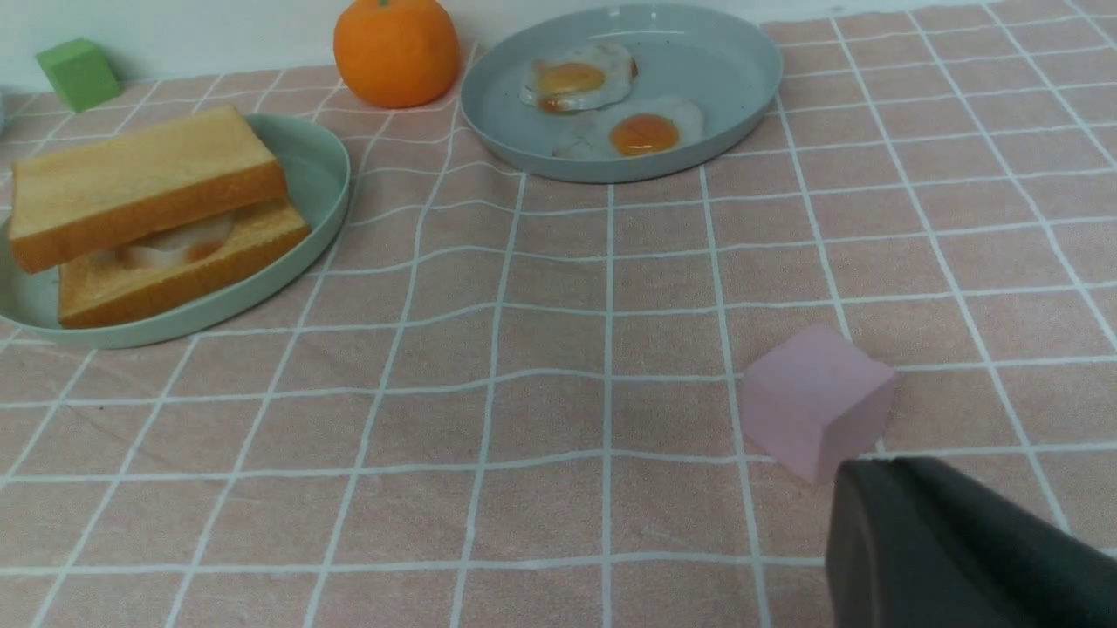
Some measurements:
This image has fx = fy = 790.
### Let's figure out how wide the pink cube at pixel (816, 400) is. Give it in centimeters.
From the image, the width of the pink cube at pixel (816, 400) is estimated at 5.0 cm.

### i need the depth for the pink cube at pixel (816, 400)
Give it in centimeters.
Along the camera's viewing axis, the pink cube at pixel (816, 400) is 25.0 cm out.

